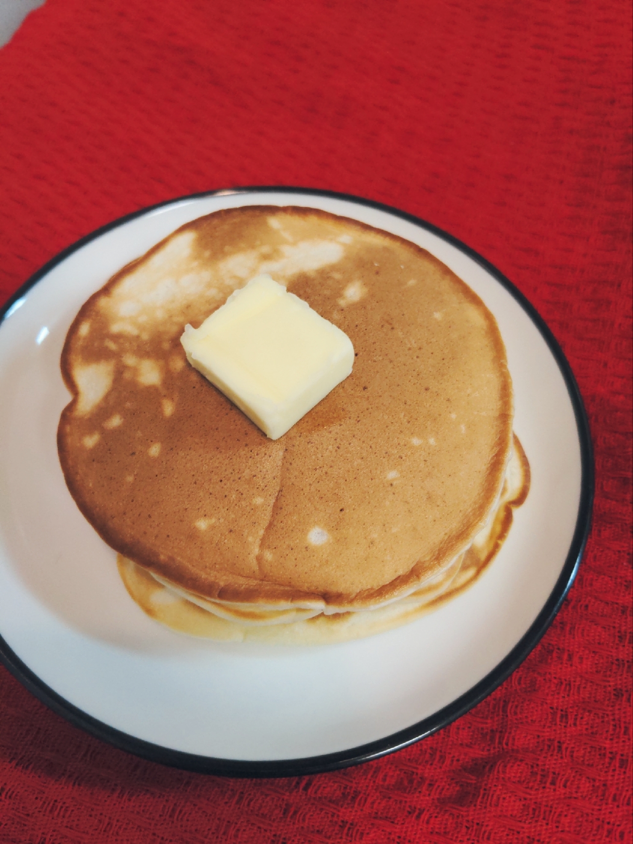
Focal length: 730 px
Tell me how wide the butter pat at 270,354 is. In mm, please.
35

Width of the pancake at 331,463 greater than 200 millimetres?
No.

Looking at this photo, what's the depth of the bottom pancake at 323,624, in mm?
211

